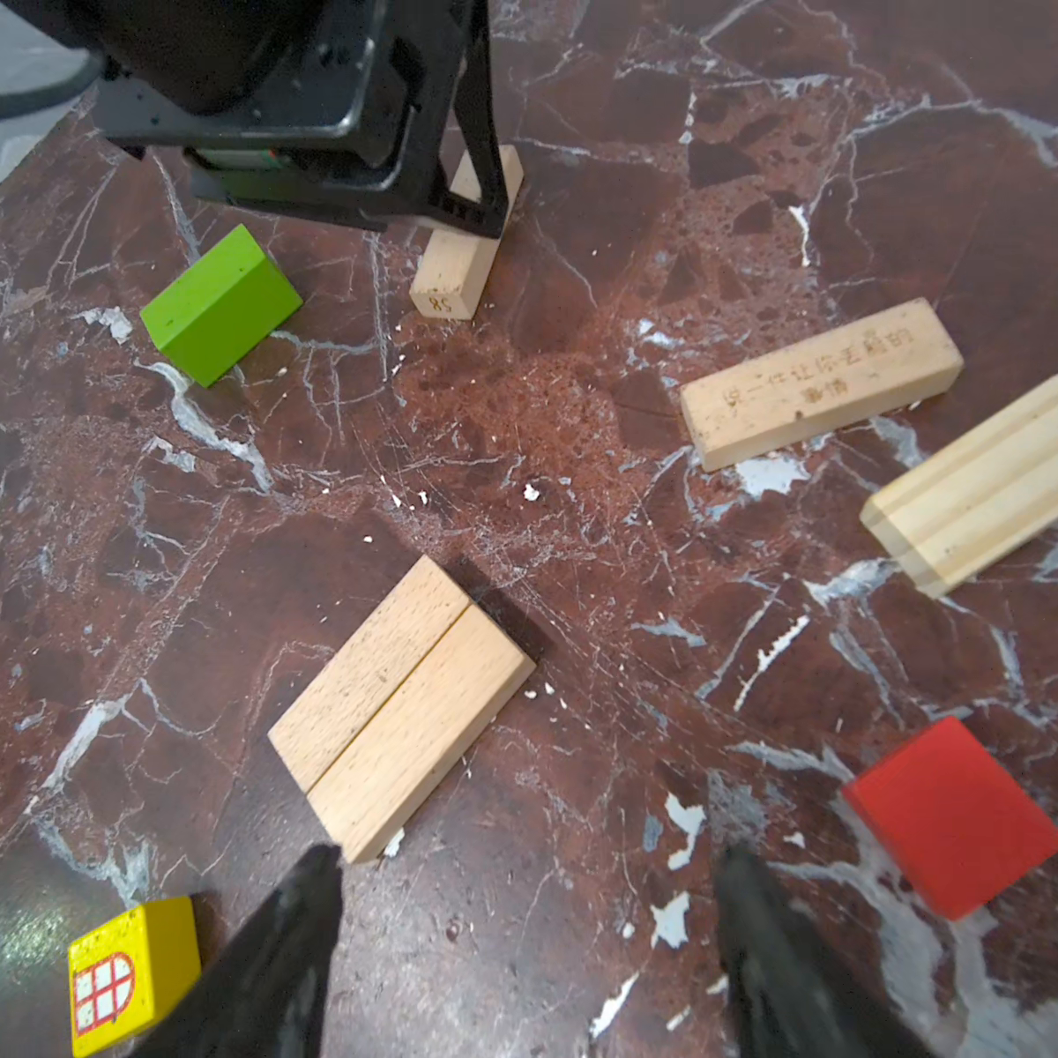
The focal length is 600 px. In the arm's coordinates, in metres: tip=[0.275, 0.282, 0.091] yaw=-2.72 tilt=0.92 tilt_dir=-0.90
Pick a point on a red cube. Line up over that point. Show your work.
Red cube: at (963, 831)
Spot straight below the gripper: (606, 848)
Error right in the image ≈ 0.084 m
Error up in the image ≈ 0.004 m
Image right, in the arm's axes = (cos(yaw), sin(yaw)) = (cos(-2.72), sin(-2.72)) = (-0.912, -0.409)
Image up, in the arm's axes = (-sin(yaw), cos(yaw)) = (0.409, -0.912)
Move = error right × image right + error up × image up = 0.084 × (-0.912, -0.409) + 0.004 × (0.409, -0.912) = (-0.075, -0.038) m
Goal = tip + move = (0.275, 0.282) + (-0.075, -0.038) = (0.200, 0.244) m
Length of the move = √((-0.075)² + (-0.038)²) = 0.084 m
Lined up before the move (within 0.02 m)? 0.084 ≥ 0.02, so no
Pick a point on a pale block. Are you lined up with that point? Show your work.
Pale block: at (887, 361)
Spot straight below the gripper: (606, 848)
Error right in the image ≈ 0.096 m
Error up in the image ≈ 0.123 m
Image right, in the arm's axes = (cos(yaw), sin(yaw)) = (cos(-2.72), sin(-2.72)) = (-0.912, -0.409)
Image up, in the arm's axes = (-sin(yaw), cos(yaw)) = (0.409, -0.912)
Move = error right × image right + error up × image up = 0.096 × (-0.912, -0.409) + 0.123 × (0.409, -0.912) = (-0.037, -0.151) m
Goal = tip + move = (0.275, 0.282) + (-0.037, -0.151) = (0.238, 0.131) m
Length of the move = √((-0.037)² + (-0.151)²) = 0.155 m
Lined up (within 0.02 m)? 0.155 ≥ 0.02, so no
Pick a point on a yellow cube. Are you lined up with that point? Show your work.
Yellow cube: at (134, 964)
Spot straight below the gripper: (606, 848)
Error right in the image ≈ -0.138 m
Error up in the image ≈ -0.029 m
Image right, in the arm's axes = (cos(yaw), sin(yaw)) = (cos(-2.72), sin(-2.72)) = (-0.912, -0.409)
Image up, in the arm's axes = (-sin(yaw), cos(yaw)) = (0.409, -0.912)
Move = error right × image right + error up × image up = -0.138 × (-0.912, -0.409) + (-0.029) × (0.409, -0.912) = (0.114, 0.083) m
Goal = tip + move = (0.275, 0.282) + (0.114, 0.083) = (0.389, 0.365) m
Length of the move = √(0.114² + 0.083²) = 0.141 m
Lined up (within 0.02 m)? 0.141 ≥ 0.02, so no
